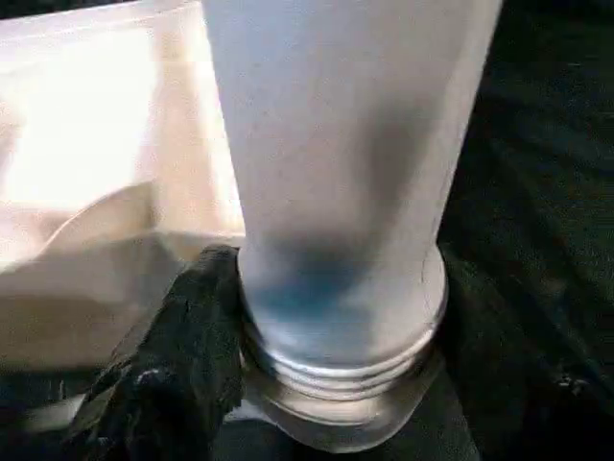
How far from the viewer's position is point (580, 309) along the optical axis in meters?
0.160

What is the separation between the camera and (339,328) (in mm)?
75

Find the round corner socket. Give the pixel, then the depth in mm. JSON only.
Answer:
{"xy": [354, 413], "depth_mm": 83}

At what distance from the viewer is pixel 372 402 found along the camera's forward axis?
3.27 inches

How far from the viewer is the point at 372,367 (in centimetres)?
7.6

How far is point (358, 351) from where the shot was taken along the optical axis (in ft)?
0.248

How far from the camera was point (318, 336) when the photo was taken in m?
0.076

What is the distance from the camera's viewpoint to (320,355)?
7.7 centimetres

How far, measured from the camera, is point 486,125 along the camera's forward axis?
0.269 m
